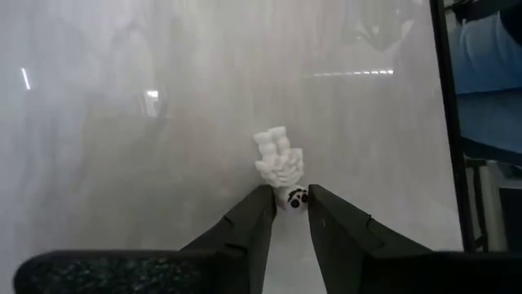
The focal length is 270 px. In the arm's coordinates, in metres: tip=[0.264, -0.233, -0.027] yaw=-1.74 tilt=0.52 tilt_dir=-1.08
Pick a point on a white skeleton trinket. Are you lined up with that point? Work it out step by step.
White skeleton trinket: at (279, 164)
Spot straight below the gripper: (284, 194)
Error right in the image ≈ 0.001 m
Error up in the image ≈ 0.012 m
Image right, in the arm's axes = (cos(yaw), sin(yaw)) = (cos(-1.74), sin(-1.74)) = (-0.168, -0.986)
Image up, in the arm's axes = (-sin(yaw), cos(yaw)) = (0.986, -0.168)
Move = error right × image right + error up × image up = 0.001 × (-0.168, -0.986) + 0.012 × (0.986, -0.168) = (0.012, -0.003) m
Target = tip + move = (0.264, -0.233) + (0.012, -0.003) = (0.276, -0.236) m
Distance to move = √(0.012² + (-0.003)²) = 0.012 m
Lined up (within 0.02 m)? 0.012 < 0.02, so yes
